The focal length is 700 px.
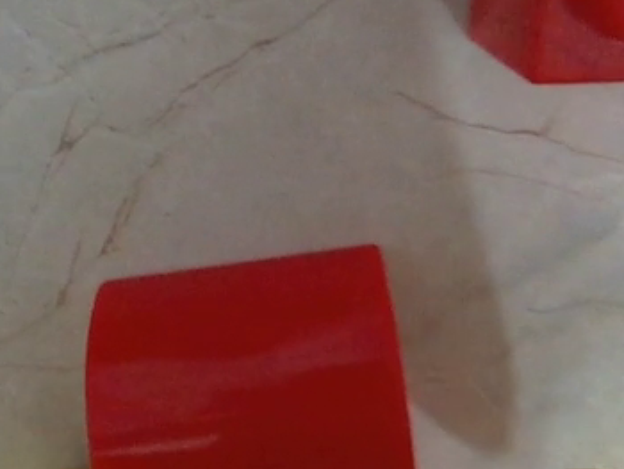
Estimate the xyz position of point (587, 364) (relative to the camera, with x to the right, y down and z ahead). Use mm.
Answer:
(35, 16, 87)

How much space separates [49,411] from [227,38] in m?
0.051

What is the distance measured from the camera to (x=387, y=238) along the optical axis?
0.078 m

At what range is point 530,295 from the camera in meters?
0.082

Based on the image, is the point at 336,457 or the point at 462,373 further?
the point at 462,373

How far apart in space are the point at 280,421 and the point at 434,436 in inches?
1.27

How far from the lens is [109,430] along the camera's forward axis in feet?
0.220

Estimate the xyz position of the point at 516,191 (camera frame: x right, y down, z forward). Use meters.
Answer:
(0.022, -0.005, 0.076)

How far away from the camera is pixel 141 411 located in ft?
0.220

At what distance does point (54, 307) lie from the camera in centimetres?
8.0

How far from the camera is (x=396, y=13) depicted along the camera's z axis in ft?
0.223

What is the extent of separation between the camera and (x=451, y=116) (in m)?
0.073

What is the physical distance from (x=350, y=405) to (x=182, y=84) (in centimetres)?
3.5

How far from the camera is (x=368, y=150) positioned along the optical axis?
7.4cm

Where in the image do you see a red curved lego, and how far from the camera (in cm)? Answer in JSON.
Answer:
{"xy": [252, 437], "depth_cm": 6.6}
